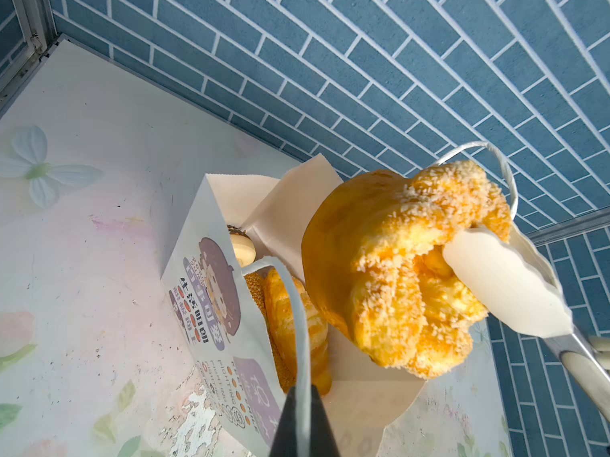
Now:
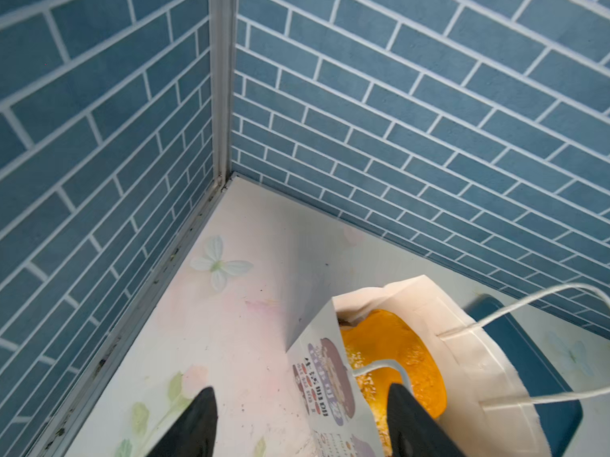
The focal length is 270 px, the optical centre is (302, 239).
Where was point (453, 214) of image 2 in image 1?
[355, 121]
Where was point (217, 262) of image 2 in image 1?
[39, 166]
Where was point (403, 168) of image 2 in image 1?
[304, 54]
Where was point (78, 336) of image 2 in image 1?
out of view
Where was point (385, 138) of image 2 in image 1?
[281, 2]
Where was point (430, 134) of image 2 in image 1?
[335, 3]
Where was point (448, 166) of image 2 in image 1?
[353, 56]
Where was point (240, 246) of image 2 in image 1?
[80, 145]
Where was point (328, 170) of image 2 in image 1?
[210, 46]
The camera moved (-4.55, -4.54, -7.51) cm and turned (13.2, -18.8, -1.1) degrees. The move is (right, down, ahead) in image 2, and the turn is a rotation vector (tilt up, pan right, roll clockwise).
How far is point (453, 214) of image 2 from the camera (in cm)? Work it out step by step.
In image 1: (355, 121)
Lens distortion: small, but non-square pixels can throw off triangulation
Depth ≈ 61.0 cm
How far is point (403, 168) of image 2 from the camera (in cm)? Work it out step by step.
In image 1: (304, 54)
Lens distortion: small, but non-square pixels can throw off triangulation
Depth ≈ 56.1 cm
